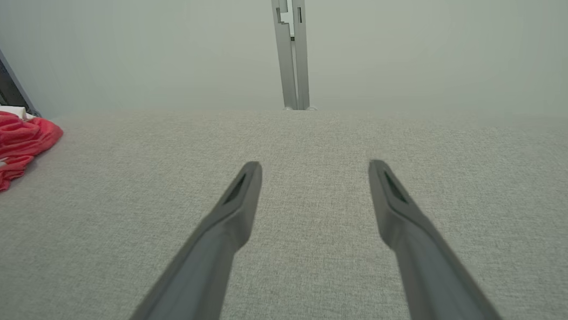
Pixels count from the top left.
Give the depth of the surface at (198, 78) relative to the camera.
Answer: 79.9 cm
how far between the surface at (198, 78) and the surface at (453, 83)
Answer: 70.5 cm
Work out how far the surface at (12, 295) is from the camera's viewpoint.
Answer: 22.7 cm
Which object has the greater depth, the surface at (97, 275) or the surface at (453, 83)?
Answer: The surface at (453, 83)
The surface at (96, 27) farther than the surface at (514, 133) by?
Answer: 44.2 cm
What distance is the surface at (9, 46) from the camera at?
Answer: 88.7 cm
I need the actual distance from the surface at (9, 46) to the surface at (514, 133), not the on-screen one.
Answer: 139.3 cm
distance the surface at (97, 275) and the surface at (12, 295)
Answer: 7.4 cm
